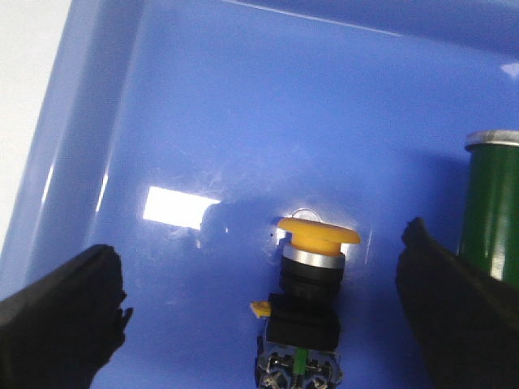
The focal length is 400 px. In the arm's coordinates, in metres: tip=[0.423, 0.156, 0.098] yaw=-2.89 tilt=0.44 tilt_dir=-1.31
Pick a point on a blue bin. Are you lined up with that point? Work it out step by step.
Blue bin: at (200, 121)
Spot straight below the gripper: (254, 259)
Offset right in the image ~ -0.029 m
Offset up in the image ~ 0.068 m
Image right, in the arm's axes = (cos(yaw), sin(yaw)) = (cos(-2.89), sin(-2.89)) = (-0.969, -0.249)
Image up, in the arm's axes = (-sin(yaw), cos(yaw)) = (0.249, -0.969)
Move = offset right * image right + offset up * image up = -0.029 * (-0.969, -0.249) + 0.068 * (0.249, -0.969) = (0.045, -0.059) m
New position = tip + move = (0.423, 0.156) + (0.045, -0.059) = (0.468, 0.097) m
Distance to move = sqrt(0.045**2 + (-0.059)**2) = 0.074 m
Lined up (within 0.02 m)? 0.074 >= 0.02, so no
